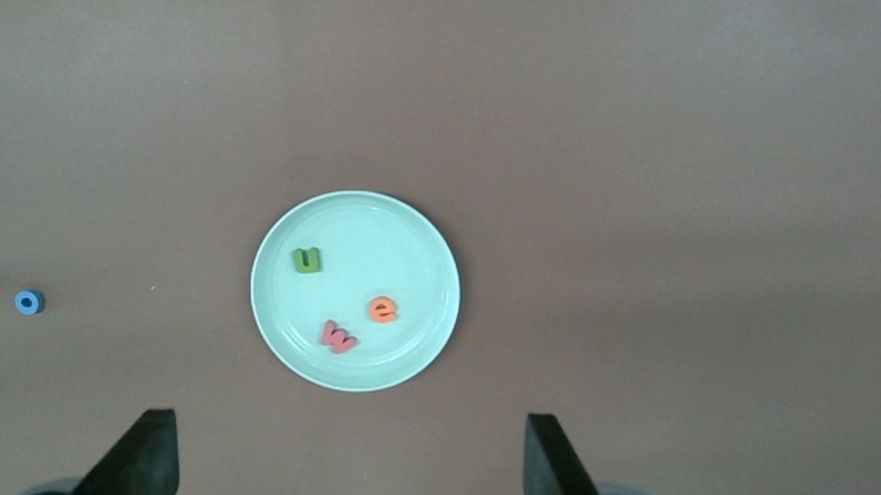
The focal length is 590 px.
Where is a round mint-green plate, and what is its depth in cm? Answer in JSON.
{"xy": [380, 248], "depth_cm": 57.0}
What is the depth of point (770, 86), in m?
0.529
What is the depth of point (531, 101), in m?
0.542
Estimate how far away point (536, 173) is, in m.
0.554
